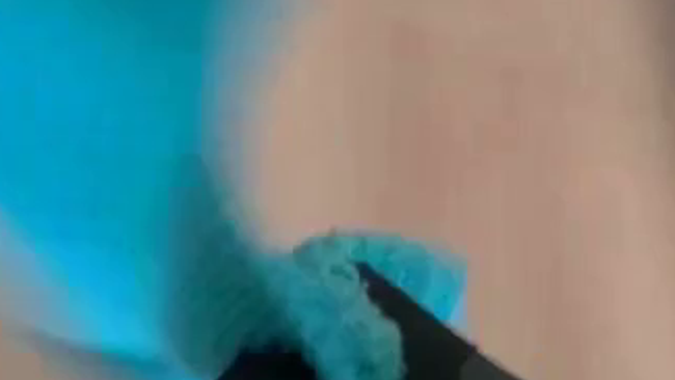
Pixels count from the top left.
Question: Between the spot at pixel column 505, row 206 and the spot at pixel column 640, row 59, which is nearer the lens?
Answer: The spot at pixel column 505, row 206

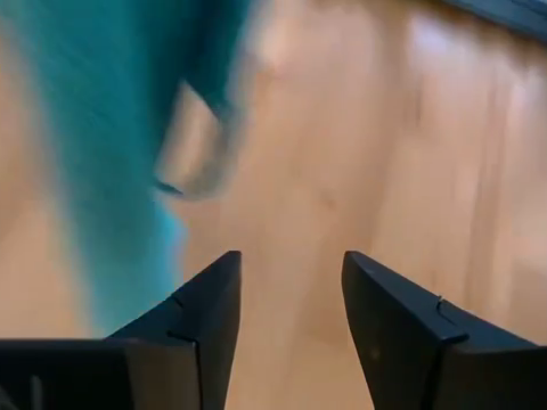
Question: Between the spot at pixel column 250, row 239 and the spot at pixel column 326, row 37, which is nearer the lens?
Answer: The spot at pixel column 250, row 239

